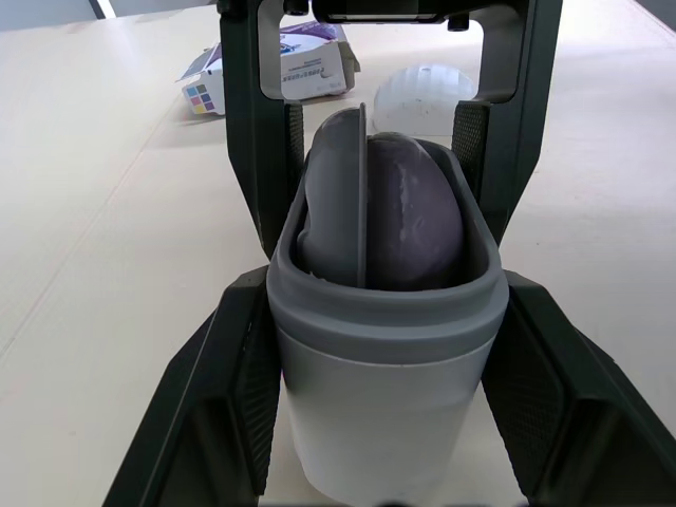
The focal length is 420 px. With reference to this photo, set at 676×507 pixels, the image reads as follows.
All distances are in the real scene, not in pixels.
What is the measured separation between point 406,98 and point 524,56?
0.601 ft

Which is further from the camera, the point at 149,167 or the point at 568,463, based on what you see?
the point at 149,167

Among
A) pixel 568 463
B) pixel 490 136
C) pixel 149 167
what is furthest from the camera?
pixel 149 167

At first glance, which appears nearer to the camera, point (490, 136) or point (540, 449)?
point (540, 449)

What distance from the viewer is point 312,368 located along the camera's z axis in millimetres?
72

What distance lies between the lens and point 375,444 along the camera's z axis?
0.271 ft

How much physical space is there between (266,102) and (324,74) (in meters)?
0.23

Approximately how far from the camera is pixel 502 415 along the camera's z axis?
0.254 feet

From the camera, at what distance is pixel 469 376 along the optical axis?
74 mm

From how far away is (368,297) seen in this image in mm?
62

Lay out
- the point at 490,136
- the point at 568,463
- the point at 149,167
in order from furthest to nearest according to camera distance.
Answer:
the point at 149,167
the point at 490,136
the point at 568,463

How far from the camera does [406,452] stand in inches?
3.37

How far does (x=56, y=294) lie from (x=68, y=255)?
0.03 metres

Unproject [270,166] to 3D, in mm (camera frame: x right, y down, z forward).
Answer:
(-16, -20, 96)

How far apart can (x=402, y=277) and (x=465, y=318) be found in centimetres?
1.3

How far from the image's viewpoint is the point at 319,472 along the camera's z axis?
0.10 m

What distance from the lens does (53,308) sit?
0.689ft

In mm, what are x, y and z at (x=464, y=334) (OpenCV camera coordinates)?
(19, 13, 64)

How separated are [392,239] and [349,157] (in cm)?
1.6

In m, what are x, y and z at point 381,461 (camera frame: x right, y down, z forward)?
(0.009, 0.044, 0.087)

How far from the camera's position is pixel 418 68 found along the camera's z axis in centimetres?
26.4

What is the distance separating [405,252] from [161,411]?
0.149 ft
